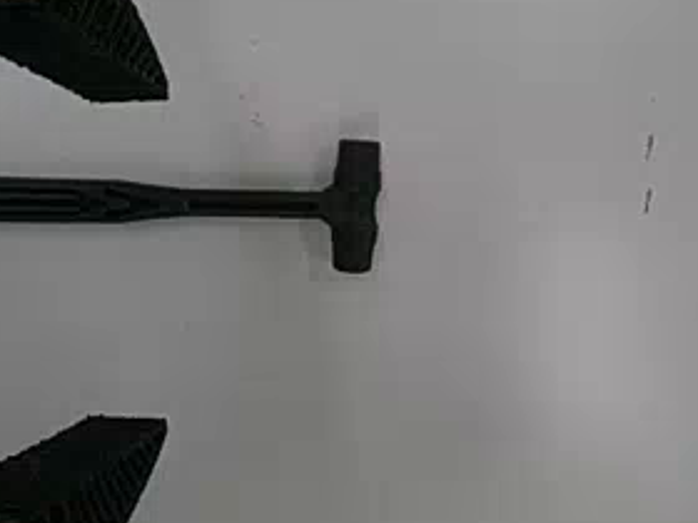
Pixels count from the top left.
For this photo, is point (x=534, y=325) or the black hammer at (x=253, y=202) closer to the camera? the black hammer at (x=253, y=202)
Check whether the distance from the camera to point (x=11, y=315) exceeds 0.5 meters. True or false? false
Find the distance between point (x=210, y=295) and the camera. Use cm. 29.7 centimeters
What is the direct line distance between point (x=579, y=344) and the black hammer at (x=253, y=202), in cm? 24.7 centimeters
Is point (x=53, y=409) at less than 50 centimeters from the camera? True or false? true
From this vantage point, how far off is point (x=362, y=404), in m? 0.338 meters
